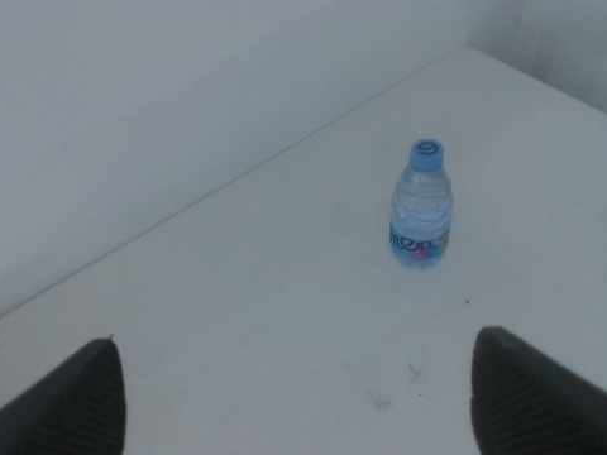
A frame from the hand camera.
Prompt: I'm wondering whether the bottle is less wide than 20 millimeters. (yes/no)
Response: No.

